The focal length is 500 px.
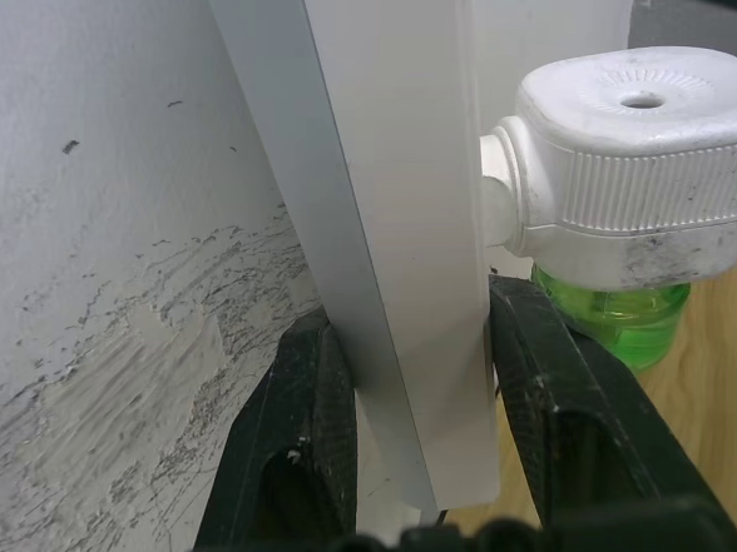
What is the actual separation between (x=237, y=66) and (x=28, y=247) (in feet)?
0.153

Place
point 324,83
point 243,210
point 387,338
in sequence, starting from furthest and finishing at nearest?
point 243,210 > point 387,338 > point 324,83

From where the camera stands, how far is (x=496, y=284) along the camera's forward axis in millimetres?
87

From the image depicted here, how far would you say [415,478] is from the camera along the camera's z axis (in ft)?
0.368

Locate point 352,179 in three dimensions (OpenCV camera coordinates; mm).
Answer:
(-2, -13, 69)

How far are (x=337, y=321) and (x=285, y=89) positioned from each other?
0.126 ft

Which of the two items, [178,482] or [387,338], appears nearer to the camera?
[387,338]

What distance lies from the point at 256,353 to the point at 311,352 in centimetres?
5.7

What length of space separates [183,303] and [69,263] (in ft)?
0.083

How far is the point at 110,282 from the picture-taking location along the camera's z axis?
0.301ft

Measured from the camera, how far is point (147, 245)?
9.6 centimetres

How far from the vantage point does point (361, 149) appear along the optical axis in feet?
0.219

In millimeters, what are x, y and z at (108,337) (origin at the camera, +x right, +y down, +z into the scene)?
(-50, 12, 94)

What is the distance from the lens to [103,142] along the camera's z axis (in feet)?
0.277

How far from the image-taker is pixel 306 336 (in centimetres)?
8.2

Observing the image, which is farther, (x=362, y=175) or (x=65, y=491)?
(x=65, y=491)

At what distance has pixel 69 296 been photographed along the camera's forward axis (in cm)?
8.6
